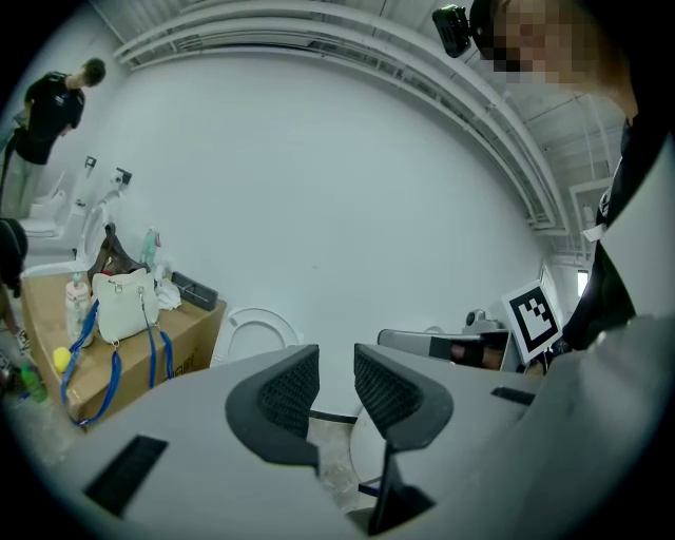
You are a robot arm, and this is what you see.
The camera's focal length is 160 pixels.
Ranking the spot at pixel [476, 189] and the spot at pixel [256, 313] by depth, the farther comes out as the spot at pixel [476, 189].
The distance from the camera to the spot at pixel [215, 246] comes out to 80 cm.
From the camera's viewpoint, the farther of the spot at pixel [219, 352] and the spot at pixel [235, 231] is the spot at pixel [235, 231].
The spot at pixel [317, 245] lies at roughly 88 cm from the camera.
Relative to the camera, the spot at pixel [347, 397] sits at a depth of 96 cm.
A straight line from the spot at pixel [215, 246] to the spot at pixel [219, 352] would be 58 cm long.
